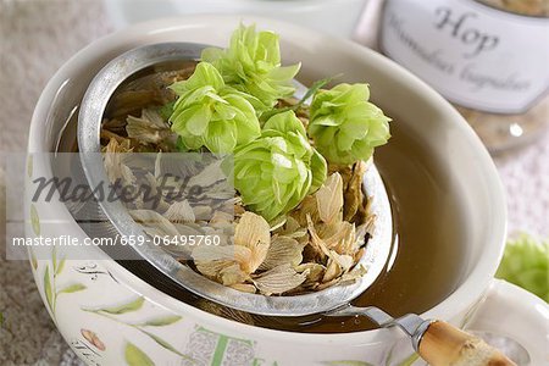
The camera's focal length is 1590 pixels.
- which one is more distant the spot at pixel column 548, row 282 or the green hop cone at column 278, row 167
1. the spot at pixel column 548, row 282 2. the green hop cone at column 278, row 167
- 1
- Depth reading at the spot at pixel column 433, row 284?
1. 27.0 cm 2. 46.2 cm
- 2
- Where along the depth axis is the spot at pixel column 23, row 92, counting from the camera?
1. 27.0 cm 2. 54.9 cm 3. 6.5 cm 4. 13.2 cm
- 2
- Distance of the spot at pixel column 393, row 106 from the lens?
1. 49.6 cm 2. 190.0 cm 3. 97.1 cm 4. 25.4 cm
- 1
